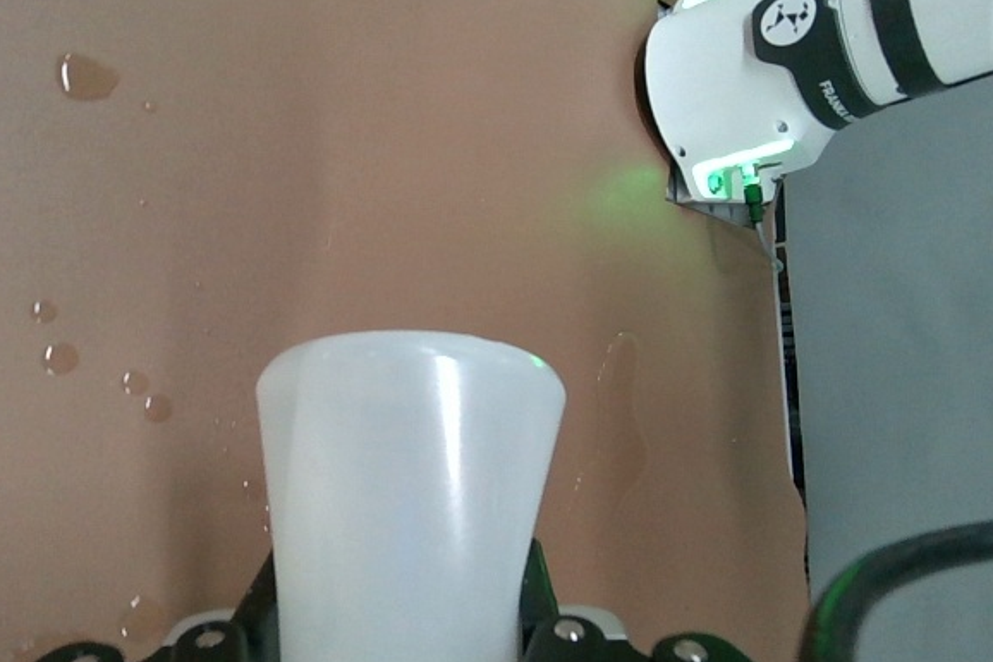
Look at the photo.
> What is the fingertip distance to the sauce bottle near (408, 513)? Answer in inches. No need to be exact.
2 in
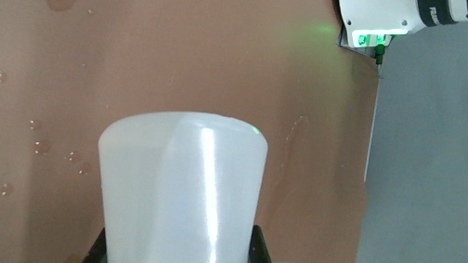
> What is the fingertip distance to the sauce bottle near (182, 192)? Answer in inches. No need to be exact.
2 in
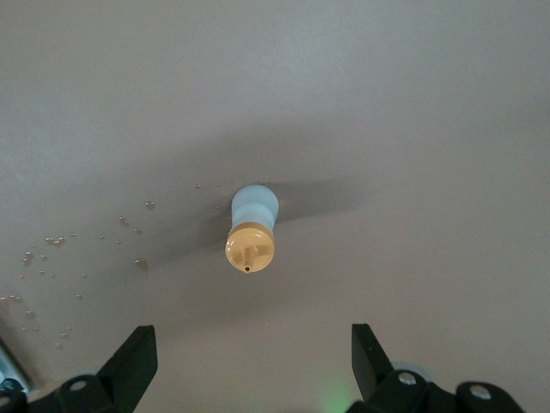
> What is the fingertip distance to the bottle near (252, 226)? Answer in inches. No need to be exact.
8 in
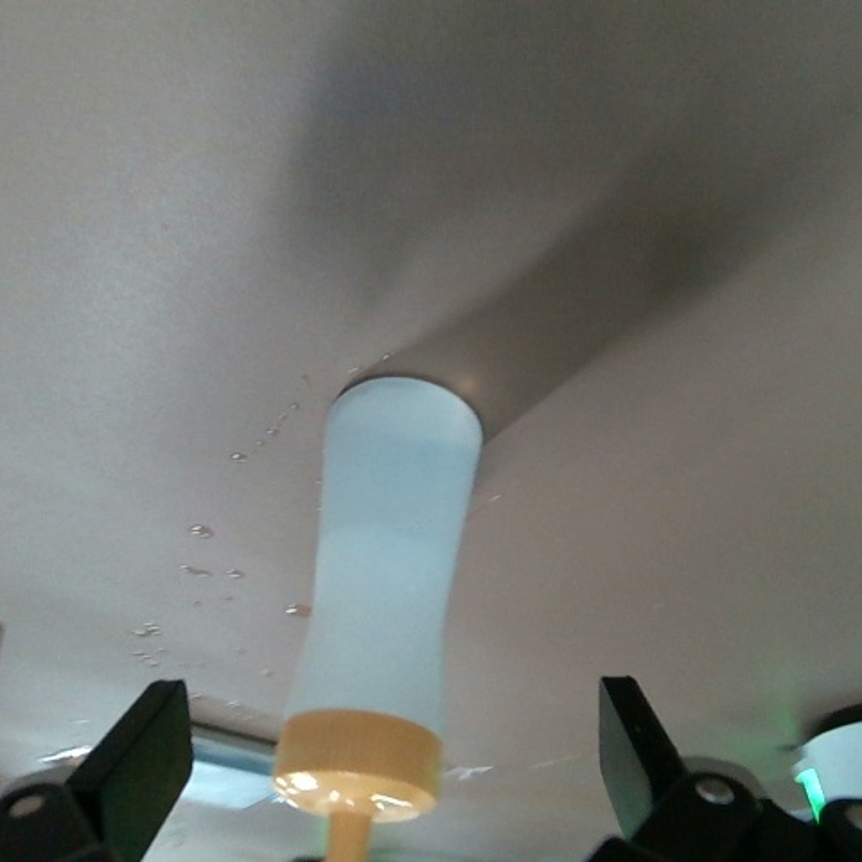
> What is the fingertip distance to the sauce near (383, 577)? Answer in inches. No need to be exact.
3 in
